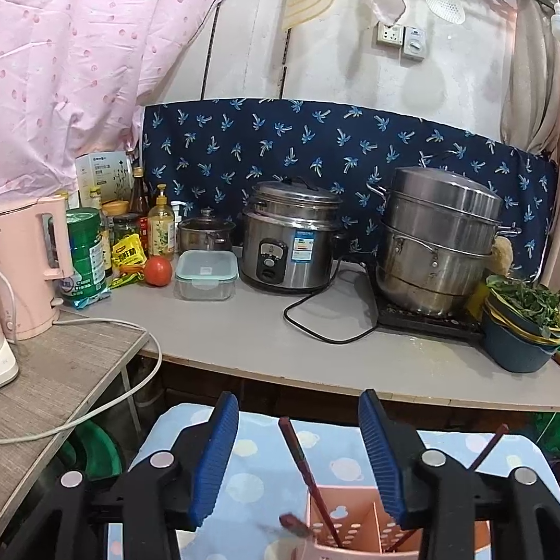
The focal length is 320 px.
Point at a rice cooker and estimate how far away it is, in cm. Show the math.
Position in the image: (289, 239)
Edge pixels: (243, 233), (335, 242)
Size in the image = √((335 − 243)² + (242 − 233)²) = 92 px
Real size ≈ 23.0 cm
Distance = focal length × real size ÷ size in the image = 320 × 23.0 ÷ 92 = 80.0 cm
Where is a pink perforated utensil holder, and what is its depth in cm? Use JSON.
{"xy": [351, 557], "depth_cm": 18.6}
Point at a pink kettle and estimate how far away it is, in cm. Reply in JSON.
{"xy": [28, 267], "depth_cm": 41.5}
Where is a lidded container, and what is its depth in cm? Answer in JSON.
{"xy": [206, 275], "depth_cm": 70.0}
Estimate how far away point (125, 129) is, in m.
0.818
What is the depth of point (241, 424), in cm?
47.2
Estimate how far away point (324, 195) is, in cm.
73.8
